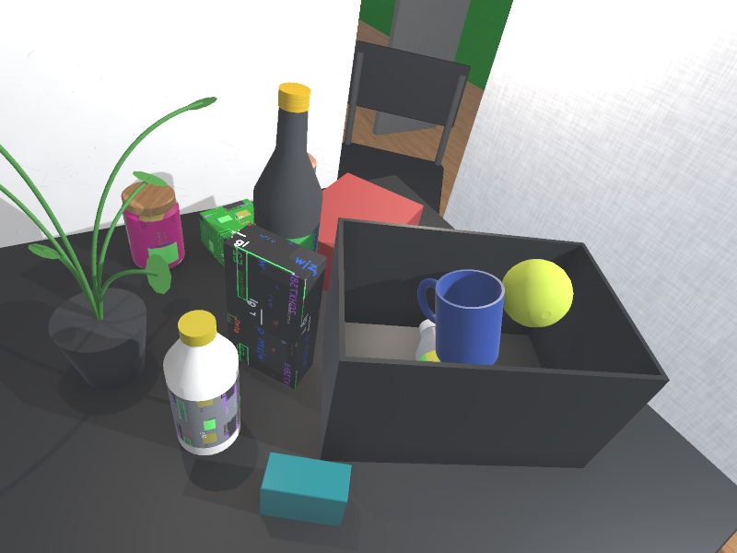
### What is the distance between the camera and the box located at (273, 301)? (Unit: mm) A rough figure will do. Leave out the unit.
475

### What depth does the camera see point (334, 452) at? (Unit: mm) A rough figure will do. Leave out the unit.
482

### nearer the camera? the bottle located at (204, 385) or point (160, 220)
bottle located at (204, 385)

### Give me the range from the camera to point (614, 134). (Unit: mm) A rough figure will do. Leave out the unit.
763

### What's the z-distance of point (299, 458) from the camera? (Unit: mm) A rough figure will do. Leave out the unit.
433

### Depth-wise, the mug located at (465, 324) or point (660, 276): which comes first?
mug located at (465, 324)

